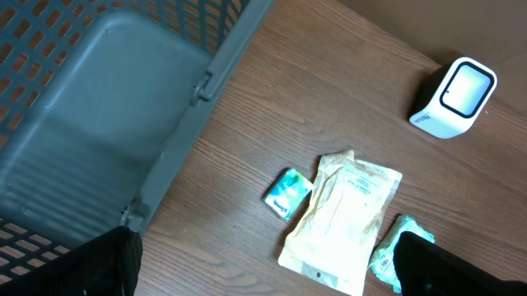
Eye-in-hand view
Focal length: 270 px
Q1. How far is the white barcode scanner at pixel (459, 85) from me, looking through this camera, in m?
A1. 0.458 metres

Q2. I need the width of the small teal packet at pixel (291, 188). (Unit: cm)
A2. 5.0 centimetres

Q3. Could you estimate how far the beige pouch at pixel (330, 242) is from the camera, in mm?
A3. 436 millimetres

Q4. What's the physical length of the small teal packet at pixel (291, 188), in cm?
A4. 7.4 centimetres

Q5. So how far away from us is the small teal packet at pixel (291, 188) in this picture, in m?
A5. 0.440 metres

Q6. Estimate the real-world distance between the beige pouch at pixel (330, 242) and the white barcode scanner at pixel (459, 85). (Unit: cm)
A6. 34.9 centimetres

